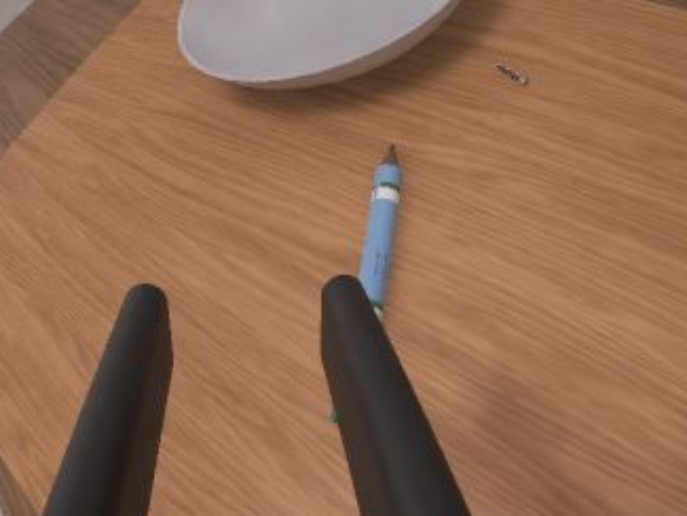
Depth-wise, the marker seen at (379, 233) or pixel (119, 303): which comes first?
Should be the marker seen at (379, 233).
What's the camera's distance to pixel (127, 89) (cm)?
Somewhere near 39.4 centimeters.
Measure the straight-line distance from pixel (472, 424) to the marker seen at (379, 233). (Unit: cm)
Just about 8.5 centimeters.
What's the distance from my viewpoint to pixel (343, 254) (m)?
The depth is 0.263 meters.
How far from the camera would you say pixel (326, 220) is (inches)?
10.8 inches or so.
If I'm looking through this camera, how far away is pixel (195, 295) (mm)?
Somewhere near 280 millimeters.
